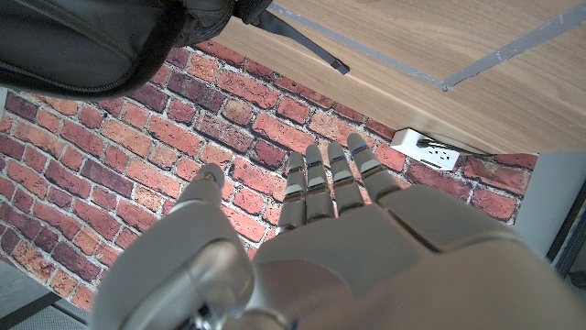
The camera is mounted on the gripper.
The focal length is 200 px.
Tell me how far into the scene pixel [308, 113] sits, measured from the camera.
The estimated depth of pixel [308, 113] from the camera is 58.0 cm.

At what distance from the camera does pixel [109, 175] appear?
The z-distance from the camera to pixel [109, 175] is 64.7 cm.

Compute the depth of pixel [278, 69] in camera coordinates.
Looking through the camera, pixel [278, 69] is about 56.4 cm away.

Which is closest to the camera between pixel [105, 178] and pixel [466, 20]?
Of pixel [105, 178] and pixel [466, 20], the one in front from the camera's view is pixel [466, 20].

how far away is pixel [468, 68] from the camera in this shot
Along the camera's viewing axis, pixel [468, 68] is 25.7 cm out.

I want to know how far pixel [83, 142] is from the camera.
The depth of pixel [83, 142] is 66.2 cm.

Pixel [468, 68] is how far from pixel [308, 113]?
Going straight from pixel [308, 113] to pixel [468, 68] covers 36.7 cm.

